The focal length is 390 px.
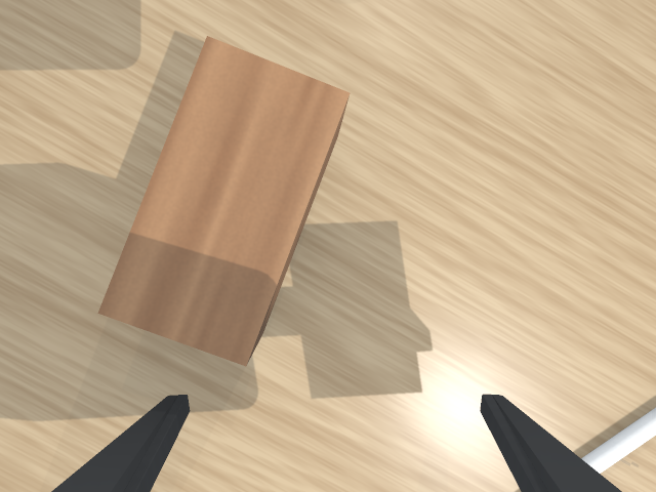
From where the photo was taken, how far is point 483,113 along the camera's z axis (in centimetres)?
10.8

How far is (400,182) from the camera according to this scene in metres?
0.106

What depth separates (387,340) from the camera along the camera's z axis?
0.105 m

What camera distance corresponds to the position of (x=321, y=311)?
0.343ft

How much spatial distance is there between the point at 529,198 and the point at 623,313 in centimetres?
4.2

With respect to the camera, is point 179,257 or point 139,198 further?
point 139,198

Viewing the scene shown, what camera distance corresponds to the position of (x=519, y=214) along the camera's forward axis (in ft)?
0.354

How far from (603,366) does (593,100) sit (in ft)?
0.245

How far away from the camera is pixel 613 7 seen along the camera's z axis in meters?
0.110

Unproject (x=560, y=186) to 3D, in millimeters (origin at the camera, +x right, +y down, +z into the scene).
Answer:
(65, -17, 109)

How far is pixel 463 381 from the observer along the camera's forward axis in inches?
4.19

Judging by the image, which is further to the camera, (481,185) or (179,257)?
(481,185)

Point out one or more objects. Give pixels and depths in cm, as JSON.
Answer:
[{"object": "block", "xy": [227, 203], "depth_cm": 7.4}]

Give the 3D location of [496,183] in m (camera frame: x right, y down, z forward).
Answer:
(0.047, -0.017, 0.108)

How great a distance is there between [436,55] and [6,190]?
0.119 m

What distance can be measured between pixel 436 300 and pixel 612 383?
0.055m

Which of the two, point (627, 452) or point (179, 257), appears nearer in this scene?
point (179, 257)

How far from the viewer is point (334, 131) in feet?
0.248
